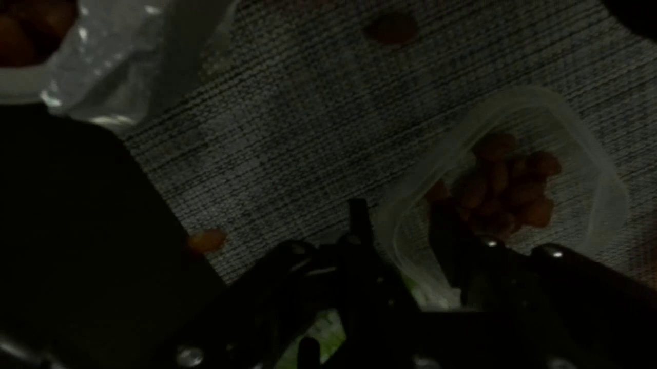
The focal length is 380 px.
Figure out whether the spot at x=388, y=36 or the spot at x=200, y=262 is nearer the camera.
spot at x=388, y=36

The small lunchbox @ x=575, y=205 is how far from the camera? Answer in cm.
20

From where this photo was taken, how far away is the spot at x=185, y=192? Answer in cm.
17

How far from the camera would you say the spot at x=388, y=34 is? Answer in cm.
15

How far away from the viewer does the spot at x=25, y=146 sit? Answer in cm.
16

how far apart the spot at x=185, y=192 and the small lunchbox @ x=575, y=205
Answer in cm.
19

